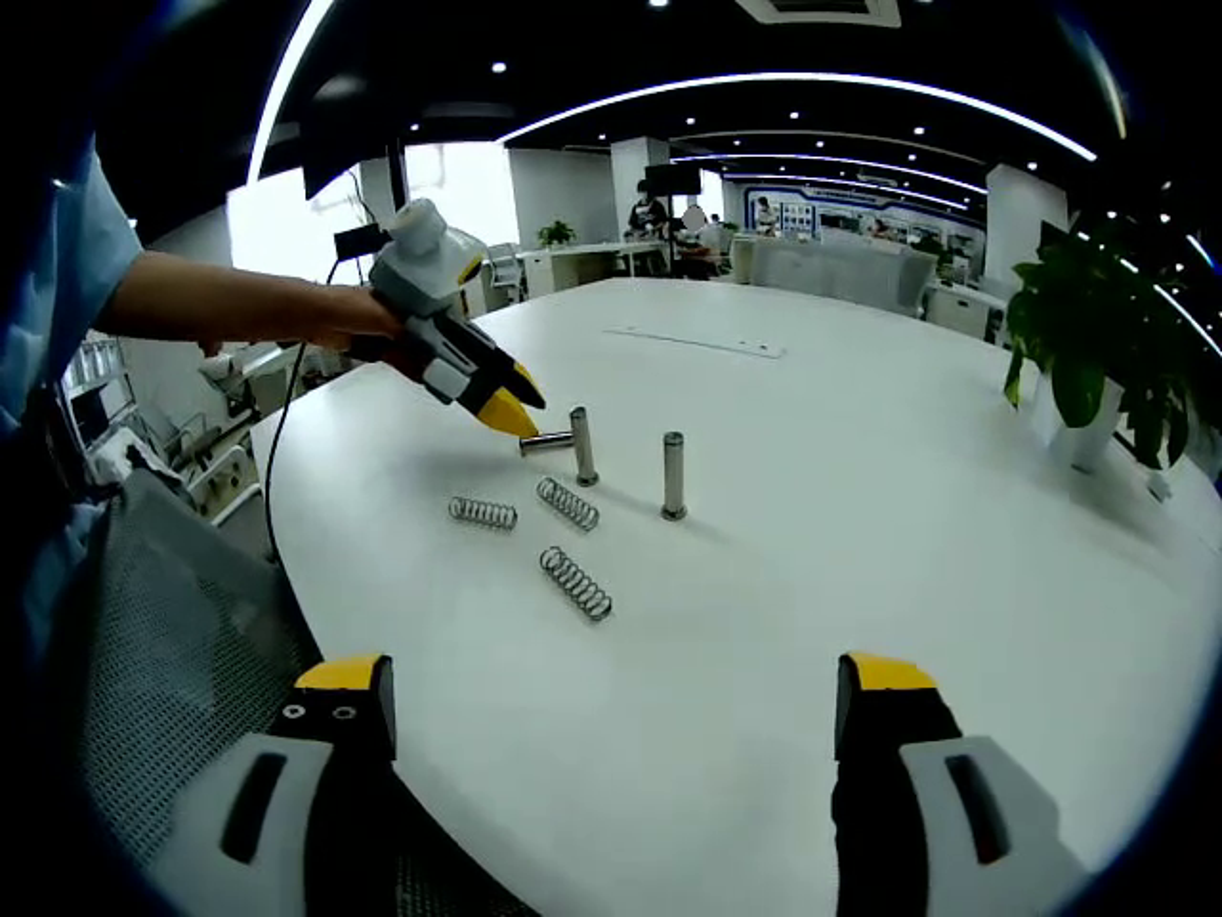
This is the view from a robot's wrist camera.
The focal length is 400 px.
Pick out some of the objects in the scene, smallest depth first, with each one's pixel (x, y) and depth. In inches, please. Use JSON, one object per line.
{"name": "metal spring", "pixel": [579, 587], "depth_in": 8.2}
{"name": "silver metal pin", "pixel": [673, 509], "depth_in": 10.1}
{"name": "metal spring", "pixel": [575, 509], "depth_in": 10.5}
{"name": "metal spring", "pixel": [463, 509], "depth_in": 10.7}
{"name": "silver metal pin", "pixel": [587, 476], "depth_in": 11.6}
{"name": "silver metal pin", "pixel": [558, 440], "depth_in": 13.6}
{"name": "green potted plant", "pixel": [556, 234], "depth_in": 152.7}
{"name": "gray mesh chair", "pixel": [508, 274], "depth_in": 155.0}

